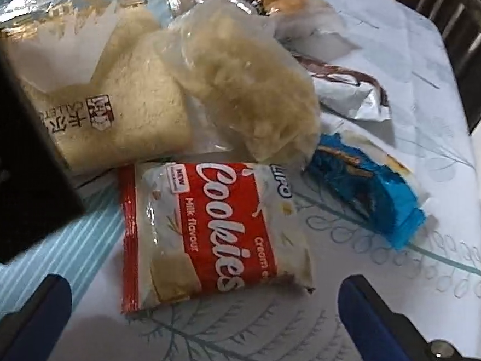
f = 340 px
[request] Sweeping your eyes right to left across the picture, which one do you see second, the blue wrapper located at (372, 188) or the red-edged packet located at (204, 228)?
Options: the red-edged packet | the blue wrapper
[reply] the red-edged packet
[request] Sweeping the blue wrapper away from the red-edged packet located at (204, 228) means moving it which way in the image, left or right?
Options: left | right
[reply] right
